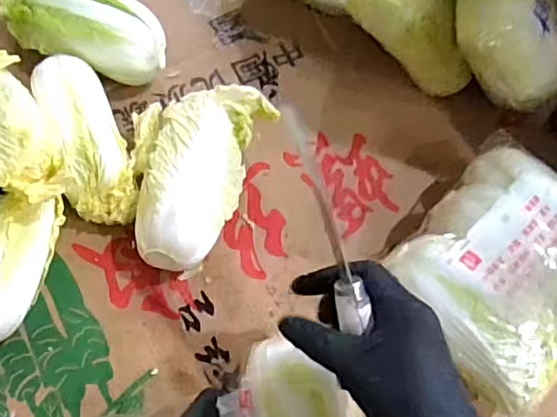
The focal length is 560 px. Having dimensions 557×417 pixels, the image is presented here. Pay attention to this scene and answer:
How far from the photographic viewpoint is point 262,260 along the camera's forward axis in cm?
50.2

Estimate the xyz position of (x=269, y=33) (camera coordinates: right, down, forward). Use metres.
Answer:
(-0.016, -0.180, 0.608)

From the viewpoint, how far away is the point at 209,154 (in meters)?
0.454

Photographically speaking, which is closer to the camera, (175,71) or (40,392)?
(40,392)

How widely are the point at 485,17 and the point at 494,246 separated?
179 millimetres

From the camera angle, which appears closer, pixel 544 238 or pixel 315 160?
pixel 544 238

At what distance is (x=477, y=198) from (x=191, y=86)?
272 millimetres

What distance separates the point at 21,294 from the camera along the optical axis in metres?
0.407

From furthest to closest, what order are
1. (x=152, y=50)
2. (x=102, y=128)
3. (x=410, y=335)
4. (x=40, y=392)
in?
(x=152, y=50) > (x=102, y=128) > (x=40, y=392) > (x=410, y=335)

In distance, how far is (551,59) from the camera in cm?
54.0

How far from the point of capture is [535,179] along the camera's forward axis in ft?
1.660

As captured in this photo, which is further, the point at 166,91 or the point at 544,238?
the point at 166,91

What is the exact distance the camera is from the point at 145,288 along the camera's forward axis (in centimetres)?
46.8

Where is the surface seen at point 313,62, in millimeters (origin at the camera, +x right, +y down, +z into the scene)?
(28, -146, 603)

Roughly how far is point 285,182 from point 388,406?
26.0cm

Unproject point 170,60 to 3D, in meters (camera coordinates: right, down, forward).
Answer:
(-0.111, -0.147, 0.562)

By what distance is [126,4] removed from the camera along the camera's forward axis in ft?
1.721

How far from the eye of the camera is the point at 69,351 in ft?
1.419

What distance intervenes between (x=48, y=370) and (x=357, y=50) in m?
0.439

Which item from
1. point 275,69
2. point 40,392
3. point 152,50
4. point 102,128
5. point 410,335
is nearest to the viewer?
point 410,335

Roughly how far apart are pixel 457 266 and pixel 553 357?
0.092 meters

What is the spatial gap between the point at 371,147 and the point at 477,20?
0.135 m

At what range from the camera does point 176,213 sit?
438 millimetres
